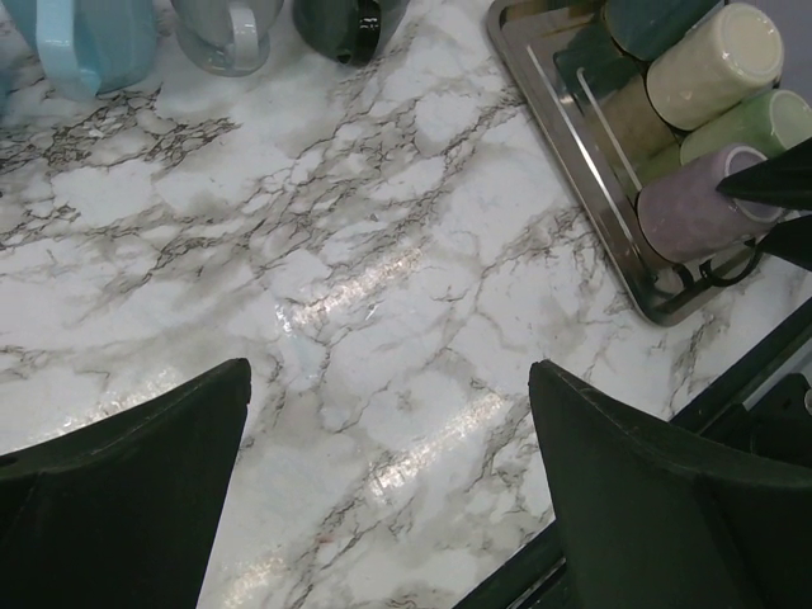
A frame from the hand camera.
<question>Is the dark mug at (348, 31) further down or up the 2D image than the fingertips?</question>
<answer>Up.</answer>
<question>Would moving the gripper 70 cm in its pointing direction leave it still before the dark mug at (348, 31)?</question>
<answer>No.</answer>
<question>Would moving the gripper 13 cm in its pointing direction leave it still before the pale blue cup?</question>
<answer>Yes.</answer>
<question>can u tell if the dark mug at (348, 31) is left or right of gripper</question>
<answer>left</answer>
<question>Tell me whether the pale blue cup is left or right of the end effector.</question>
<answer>left</answer>
